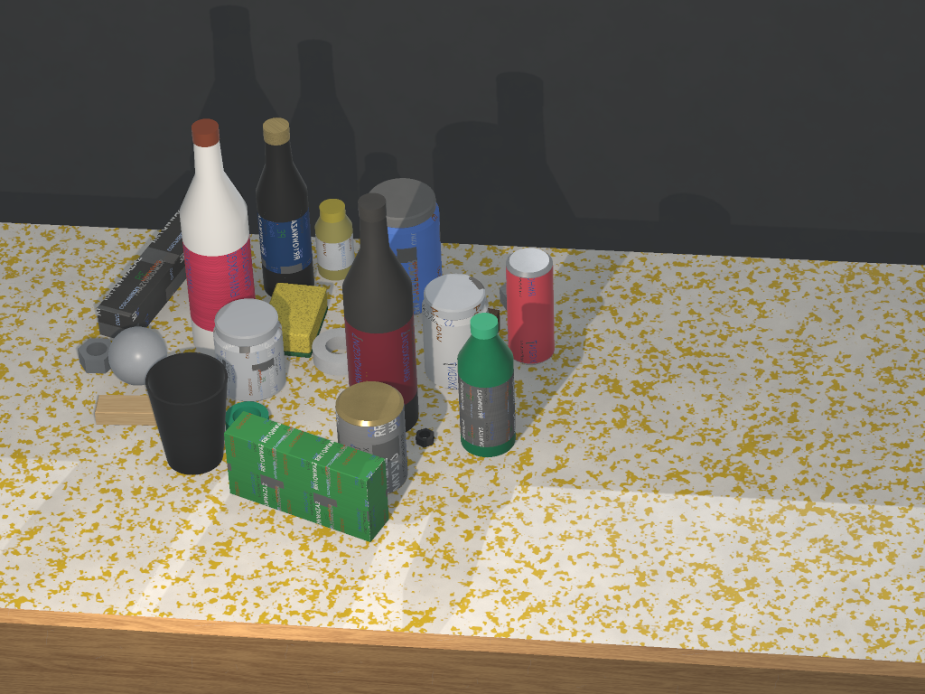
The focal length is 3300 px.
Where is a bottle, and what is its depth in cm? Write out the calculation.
Position in the image: (213, 238)
Endpoints: (183, 240), (248, 234)
Size in pixels = √((248 − 183)² + (240 − 234)²) = 65 px
Real size ≈ 7.4 cm
Distance = focal length × real size ÷ size in pixels = 3300 × 7.4 ÷ 65 = 375.7 cm
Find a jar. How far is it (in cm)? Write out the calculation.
Position in the image: (449, 323)
Endpoints: (455, 274), (455, 389)
Size in pixels = 389 − 274 = 115 px
Real size ≈ 13.1 cm
Distance = focal length × real size ÷ size in pixels = 3300 × 13.1 ÷ 115 = 375.9 cm
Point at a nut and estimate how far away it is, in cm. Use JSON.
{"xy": [423, 440], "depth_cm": 365.3}
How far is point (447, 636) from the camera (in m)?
3.180
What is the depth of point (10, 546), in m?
3.557
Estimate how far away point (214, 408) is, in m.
3.577
